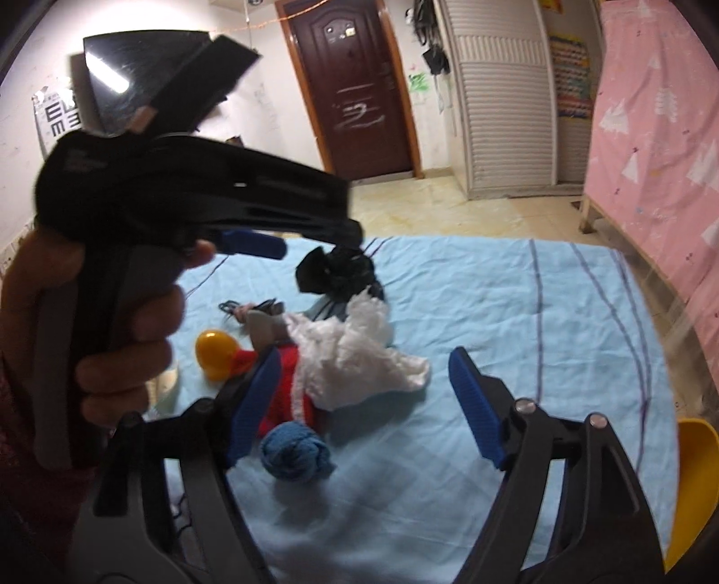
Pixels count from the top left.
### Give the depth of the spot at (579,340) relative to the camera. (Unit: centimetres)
14.3 cm

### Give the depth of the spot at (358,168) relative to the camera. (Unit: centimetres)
245.7 cm

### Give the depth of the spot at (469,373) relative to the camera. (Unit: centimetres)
9.5 cm

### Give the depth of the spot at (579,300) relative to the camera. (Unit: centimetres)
16.5 cm

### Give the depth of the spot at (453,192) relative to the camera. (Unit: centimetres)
203.3 cm

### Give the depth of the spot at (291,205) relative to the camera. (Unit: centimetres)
9.9 cm

